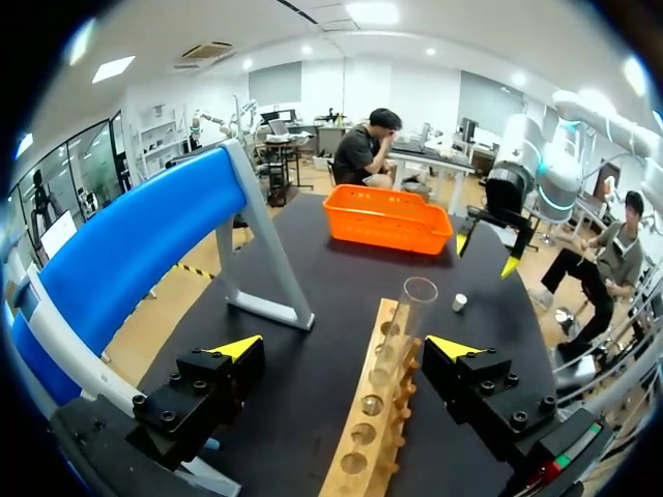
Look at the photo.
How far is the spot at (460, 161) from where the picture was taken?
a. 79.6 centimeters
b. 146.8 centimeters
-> b.
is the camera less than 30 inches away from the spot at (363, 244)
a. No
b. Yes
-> b.
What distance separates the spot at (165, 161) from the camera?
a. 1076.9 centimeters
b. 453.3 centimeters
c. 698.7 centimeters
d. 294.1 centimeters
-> d.
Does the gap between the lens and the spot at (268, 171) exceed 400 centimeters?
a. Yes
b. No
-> b.
